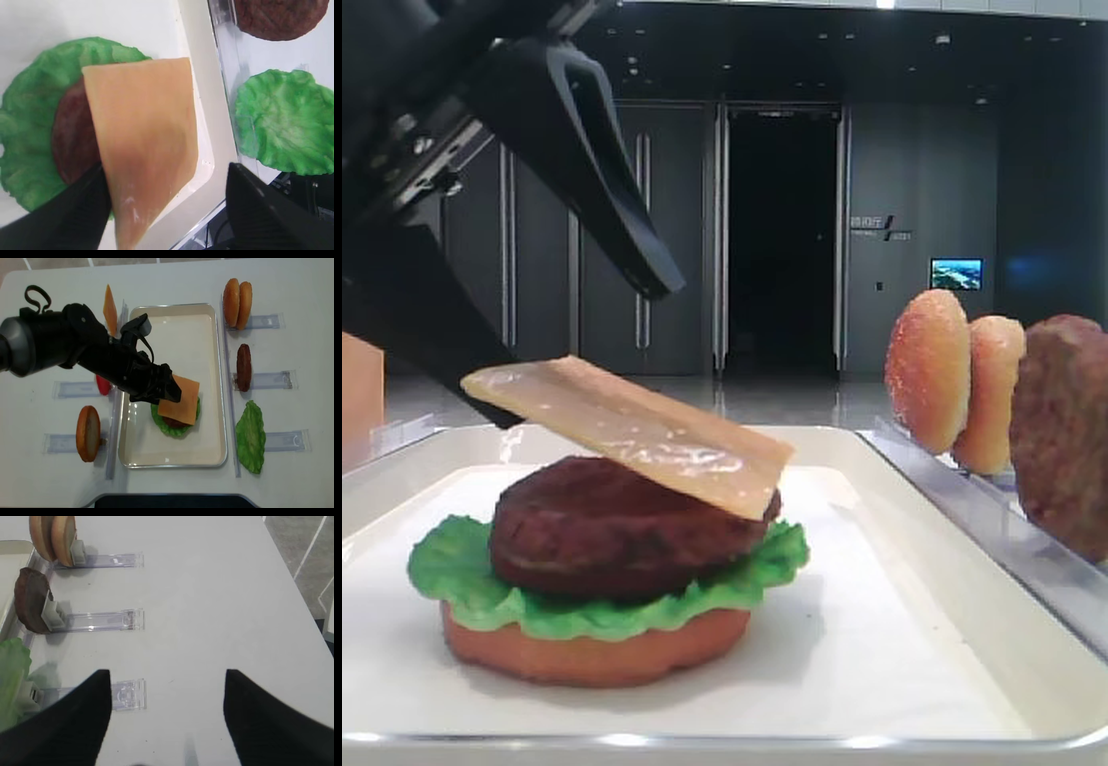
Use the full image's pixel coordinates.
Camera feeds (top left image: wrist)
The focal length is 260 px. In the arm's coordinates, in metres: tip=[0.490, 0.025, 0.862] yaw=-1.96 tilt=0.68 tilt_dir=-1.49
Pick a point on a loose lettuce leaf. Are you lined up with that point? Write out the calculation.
Loose lettuce leaf: at (284, 122)
Going straight down, the gripper lands at: (102, 144)
Error right in the image ≈ 0.175 m
Error up in the image ≈ 0.007 m
Image right, in the arm's axes = (cos(yaw), sin(yaw)) = (cos(-1.96), sin(-1.96)) = (-0.379, -0.925)
Image up, in the arm's axes = (-sin(yaw), cos(yaw)) = (0.925, -0.379)
Move = error right × image right + error up × image up = 0.175 × (-0.379, -0.925) + 0.007 × (0.925, -0.379) = (-0.060, -0.165) m
Goal = tip + move = (0.490, 0.025) + (-0.060, -0.165) = (0.430, -0.140) m
Distance to move = √((-0.060)² + (-0.165)²) = 0.176 m
Lined up (within 0.02 m)? 0.176 ≥ 0.02, so no
